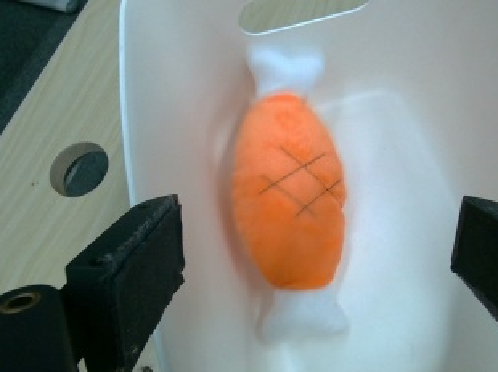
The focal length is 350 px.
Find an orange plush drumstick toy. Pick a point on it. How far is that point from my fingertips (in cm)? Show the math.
Where the fingertips would meet: pixel (317, 215), depth ≈ 11.4 cm
Orange plush drumstick toy: pixel (288, 175), depth ≈ 21.4 cm
Ahead = object depth − fingertip depth = 21.4 − 11.4 = 10.0 cm
Right of the fingertips ≈ -0.9 cm
Down from the fingertips ≈ -1.8 cm
Total distance = √(ahead² + right² + down²) = √(10.0² + (-0.9)² + (-1.8)²) = 10.2 cm
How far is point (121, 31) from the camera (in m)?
0.13
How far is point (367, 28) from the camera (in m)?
0.24
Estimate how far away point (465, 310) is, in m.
0.23
